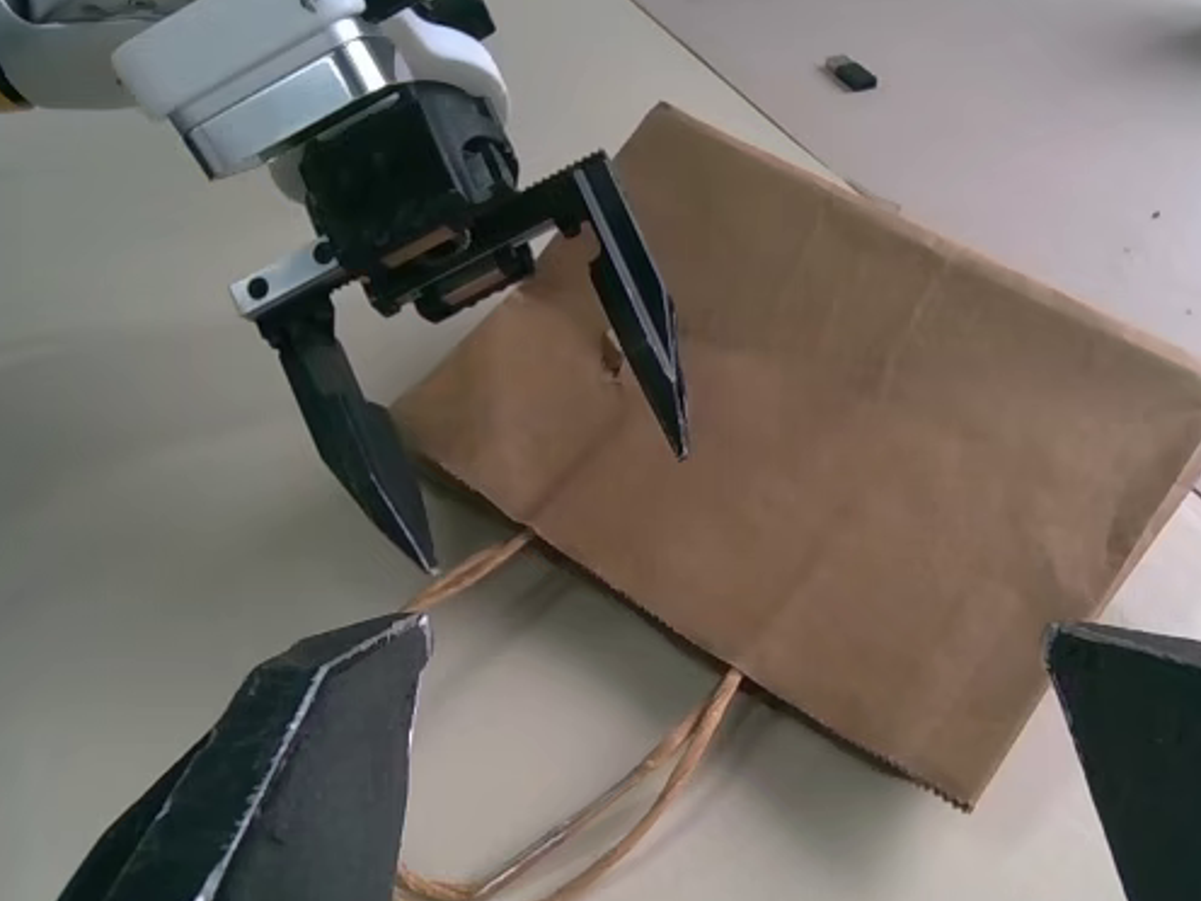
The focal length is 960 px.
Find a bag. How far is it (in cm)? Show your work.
Location: (921, 495)
Edge pixels: (673, 632), (931, 236)
Apparent size = √((931 - 673)² + (632 - 236)²) = 473 px
Actual size ≈ 13.8 cm
Depth = focal length × actual size / apparent size = 960 × 13.8 / 473 = 28.0 cm
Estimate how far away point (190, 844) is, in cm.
6.1
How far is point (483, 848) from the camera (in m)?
0.227
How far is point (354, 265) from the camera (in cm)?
22.2
